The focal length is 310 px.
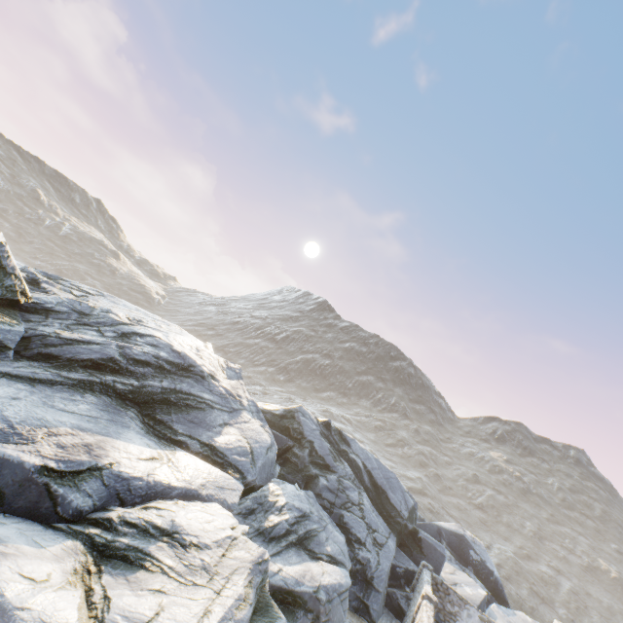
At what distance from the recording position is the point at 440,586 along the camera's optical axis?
18812mm

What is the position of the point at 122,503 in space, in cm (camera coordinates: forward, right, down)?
(871, -529, 538)

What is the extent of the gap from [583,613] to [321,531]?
51377mm

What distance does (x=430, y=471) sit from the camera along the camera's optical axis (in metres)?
62.4

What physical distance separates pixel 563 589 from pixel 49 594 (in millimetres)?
64756

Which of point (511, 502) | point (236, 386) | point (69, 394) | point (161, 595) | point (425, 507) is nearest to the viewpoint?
point (161, 595)

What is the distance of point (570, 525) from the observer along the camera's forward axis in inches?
2704

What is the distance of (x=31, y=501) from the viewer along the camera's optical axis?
7.55 m

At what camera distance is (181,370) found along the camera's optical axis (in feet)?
53.9

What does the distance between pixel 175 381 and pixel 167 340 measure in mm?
3075

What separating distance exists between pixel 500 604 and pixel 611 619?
37.8 m

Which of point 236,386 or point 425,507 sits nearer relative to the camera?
point 236,386

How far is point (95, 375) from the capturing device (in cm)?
1262

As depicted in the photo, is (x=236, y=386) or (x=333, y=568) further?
(x=236, y=386)

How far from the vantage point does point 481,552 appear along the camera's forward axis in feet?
87.8

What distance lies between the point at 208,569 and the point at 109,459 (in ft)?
14.5

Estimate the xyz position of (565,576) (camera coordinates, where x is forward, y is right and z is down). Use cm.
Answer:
(4784, 3895, 4074)

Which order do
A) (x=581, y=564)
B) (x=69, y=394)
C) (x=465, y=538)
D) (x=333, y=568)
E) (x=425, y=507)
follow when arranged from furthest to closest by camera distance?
(x=581, y=564) → (x=425, y=507) → (x=465, y=538) → (x=333, y=568) → (x=69, y=394)

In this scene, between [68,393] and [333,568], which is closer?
[68,393]

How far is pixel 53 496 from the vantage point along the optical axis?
762 cm

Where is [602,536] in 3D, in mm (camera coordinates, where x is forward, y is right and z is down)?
(69750, 65064, 50460)

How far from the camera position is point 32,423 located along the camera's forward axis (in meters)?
8.86

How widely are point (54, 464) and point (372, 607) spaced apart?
17.2 m
